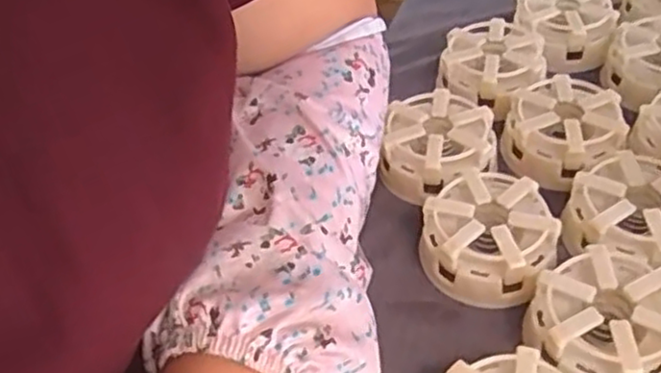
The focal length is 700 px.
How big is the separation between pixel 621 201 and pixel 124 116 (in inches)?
9.39

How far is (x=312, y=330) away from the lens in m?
0.273

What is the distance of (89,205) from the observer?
0.229 meters

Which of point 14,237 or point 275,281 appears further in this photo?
point 275,281

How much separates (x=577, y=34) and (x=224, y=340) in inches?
12.19

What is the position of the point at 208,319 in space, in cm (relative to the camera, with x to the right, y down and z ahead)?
(-4.6, 5.0, 26.2)

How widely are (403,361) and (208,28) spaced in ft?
0.565

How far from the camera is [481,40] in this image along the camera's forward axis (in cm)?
43.9

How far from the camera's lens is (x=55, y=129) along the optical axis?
22.4 cm

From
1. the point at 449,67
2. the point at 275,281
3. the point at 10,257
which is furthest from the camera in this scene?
the point at 449,67

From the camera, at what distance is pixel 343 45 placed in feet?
1.183

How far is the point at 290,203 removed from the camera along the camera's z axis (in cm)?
29.7

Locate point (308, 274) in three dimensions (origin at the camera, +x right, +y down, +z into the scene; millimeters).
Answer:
(-9, 35, 281)

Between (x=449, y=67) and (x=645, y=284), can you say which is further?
(x=449, y=67)

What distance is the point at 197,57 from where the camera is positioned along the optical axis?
0.796ft

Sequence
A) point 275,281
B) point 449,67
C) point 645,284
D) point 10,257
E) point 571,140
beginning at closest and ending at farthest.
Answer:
point 10,257
point 275,281
point 645,284
point 571,140
point 449,67

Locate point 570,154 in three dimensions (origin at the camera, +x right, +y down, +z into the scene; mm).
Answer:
(127, -17, 371)

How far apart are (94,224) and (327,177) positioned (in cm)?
12.2

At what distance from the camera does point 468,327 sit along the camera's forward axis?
0.331m

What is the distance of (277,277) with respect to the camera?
27.9 centimetres

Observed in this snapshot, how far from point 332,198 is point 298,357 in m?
0.080

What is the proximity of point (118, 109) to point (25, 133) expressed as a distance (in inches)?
1.16

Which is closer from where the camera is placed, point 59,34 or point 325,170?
point 59,34
